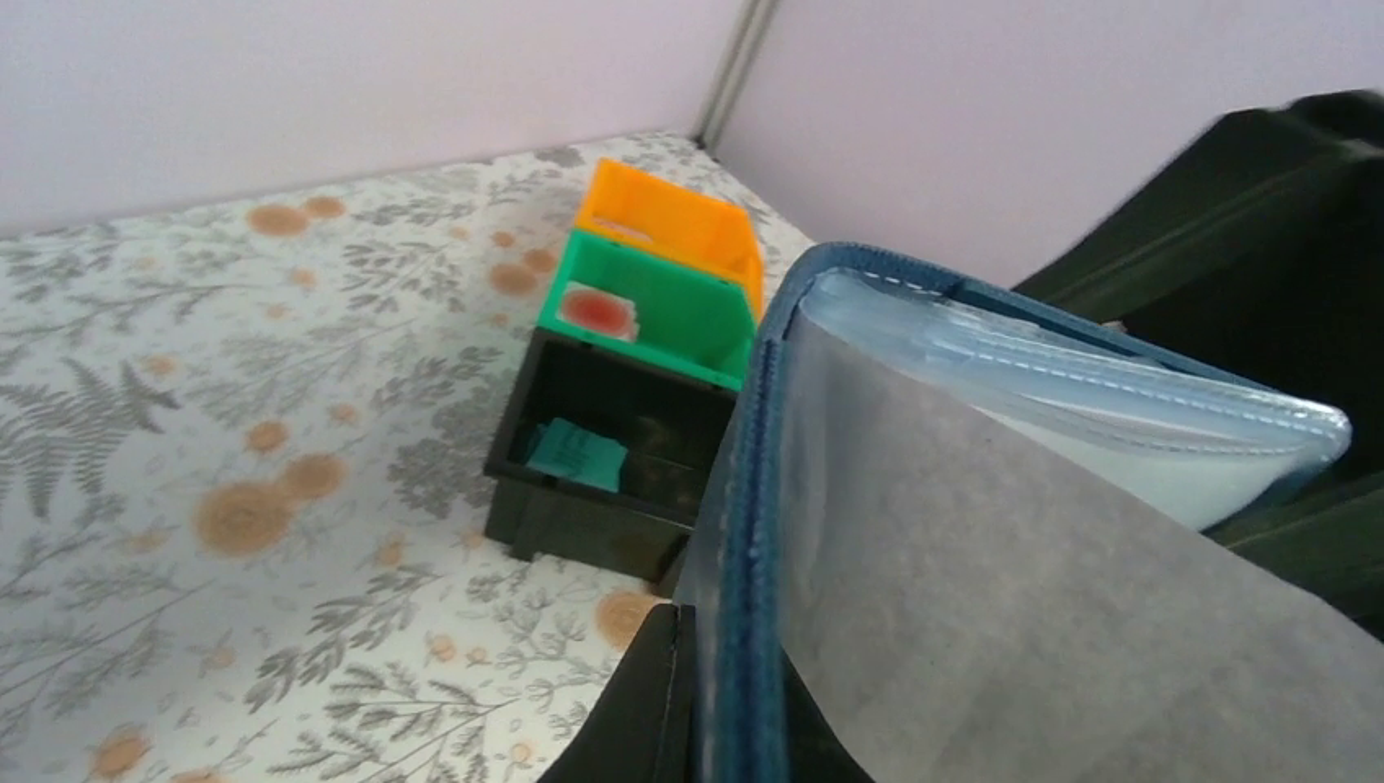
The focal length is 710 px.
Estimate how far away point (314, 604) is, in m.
0.363
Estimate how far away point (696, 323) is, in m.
0.577
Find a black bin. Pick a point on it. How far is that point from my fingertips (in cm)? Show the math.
Where the fingertips would meet: at (708, 644), depth ≈ 9.5 cm
Black bin: at (637, 403), depth ≈ 47.7 cm
Ahead = object depth − fingertip depth = 47.7 − 9.5 = 38.2 cm
Right of the fingertips ≈ -4.1 cm
Down from the fingertips ≈ -2.5 cm
Straight-line distance = √(ahead² + right² + down²) = √(38.2² + (-4.1)² + (-2.5)²) = 38.5 cm
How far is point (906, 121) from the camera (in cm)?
77.5
